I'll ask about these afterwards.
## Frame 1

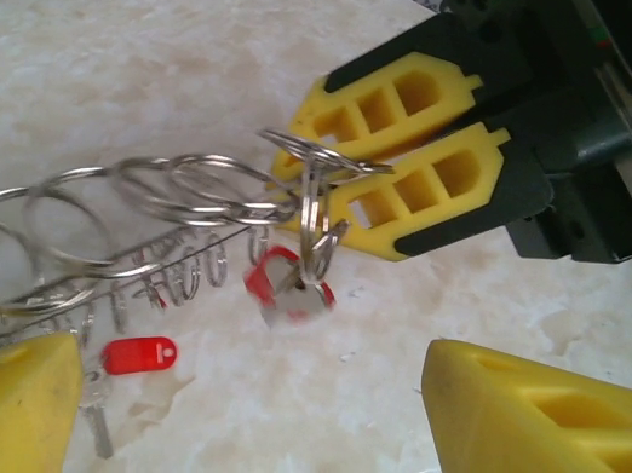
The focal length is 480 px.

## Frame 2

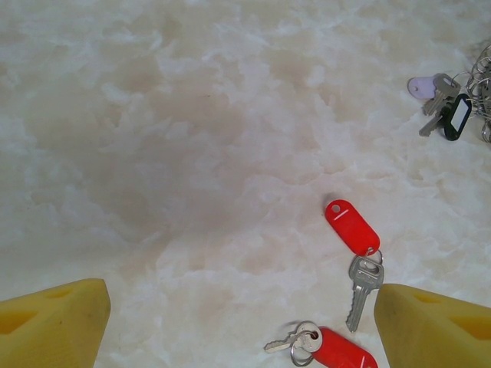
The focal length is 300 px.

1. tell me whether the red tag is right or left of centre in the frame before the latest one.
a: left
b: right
a
